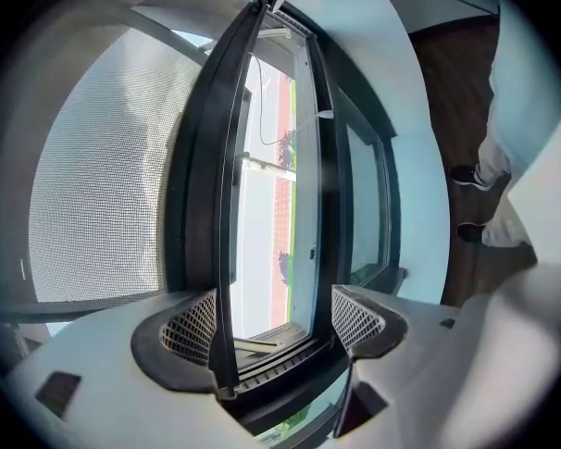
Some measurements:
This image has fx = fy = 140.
**does point 385,183 sit closer to the lens than point 342,246 does
True or false?**
False.

**Point 332,212 vs point 308,117, which is nearer the lens?**
Point 332,212.

**Does point 342,274 lie beyond 8 centimeters of the camera? True or false?**
True.

**Is point 309,146 more distant from the camera than 60 centimeters? True or false?**
False.

**What is the depth value of point 319,143?**
Approximately 21.0 centimeters.

**need distance point 308,117 to point 342,246**
Approximately 25.9 centimeters.

